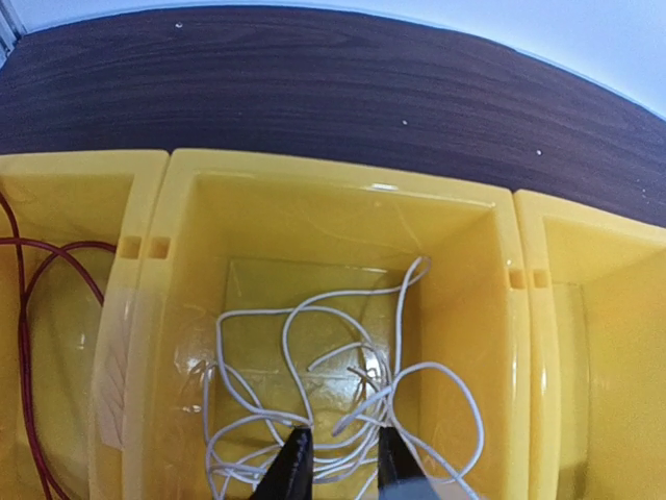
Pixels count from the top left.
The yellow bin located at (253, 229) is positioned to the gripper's left.
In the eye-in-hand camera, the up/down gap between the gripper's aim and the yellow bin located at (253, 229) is 4.2 centimetres up.
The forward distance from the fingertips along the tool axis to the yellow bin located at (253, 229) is 6.6 centimetres.
